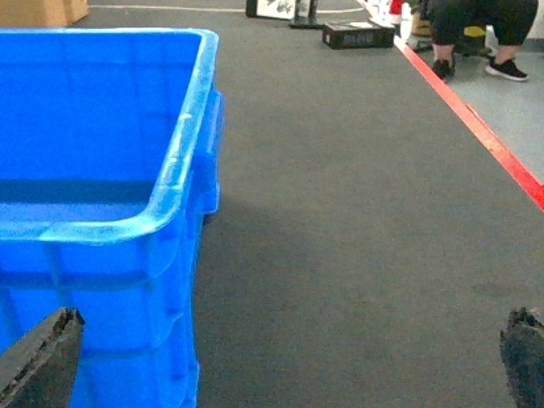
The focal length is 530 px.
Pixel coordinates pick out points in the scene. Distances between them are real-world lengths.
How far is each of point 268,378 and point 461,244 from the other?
253 mm

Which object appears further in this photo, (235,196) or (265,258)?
(235,196)

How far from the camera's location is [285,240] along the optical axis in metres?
0.505

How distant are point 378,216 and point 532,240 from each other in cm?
14.8

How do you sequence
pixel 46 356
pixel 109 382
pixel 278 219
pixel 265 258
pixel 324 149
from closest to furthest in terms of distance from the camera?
pixel 46 356 < pixel 109 382 < pixel 265 258 < pixel 278 219 < pixel 324 149

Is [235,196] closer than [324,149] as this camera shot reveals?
Yes

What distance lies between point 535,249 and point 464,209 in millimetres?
84

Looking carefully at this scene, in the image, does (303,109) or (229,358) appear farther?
(303,109)

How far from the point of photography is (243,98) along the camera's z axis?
85.0 centimetres

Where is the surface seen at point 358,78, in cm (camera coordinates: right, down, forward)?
(15.5, -22.6, 95.5)

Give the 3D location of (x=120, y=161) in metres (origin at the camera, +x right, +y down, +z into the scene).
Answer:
(-0.157, -0.044, 0.538)

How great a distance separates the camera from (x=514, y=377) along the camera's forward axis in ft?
0.335

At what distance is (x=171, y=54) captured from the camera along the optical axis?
48.2 centimetres

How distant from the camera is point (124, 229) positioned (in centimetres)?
21.2

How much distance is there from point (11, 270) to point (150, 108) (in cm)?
31.3

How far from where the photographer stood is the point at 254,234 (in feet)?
1.668

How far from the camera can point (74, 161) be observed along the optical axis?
537 mm

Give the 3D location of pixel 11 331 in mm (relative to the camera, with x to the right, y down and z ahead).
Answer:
(-123, 60, 241)

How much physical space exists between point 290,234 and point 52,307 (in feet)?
0.990

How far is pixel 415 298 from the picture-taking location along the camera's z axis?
44.1cm

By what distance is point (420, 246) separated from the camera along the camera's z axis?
1.666ft

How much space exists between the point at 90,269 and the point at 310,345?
0.695 feet

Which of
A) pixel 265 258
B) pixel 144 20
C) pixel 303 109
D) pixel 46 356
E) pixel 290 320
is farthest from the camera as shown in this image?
pixel 144 20
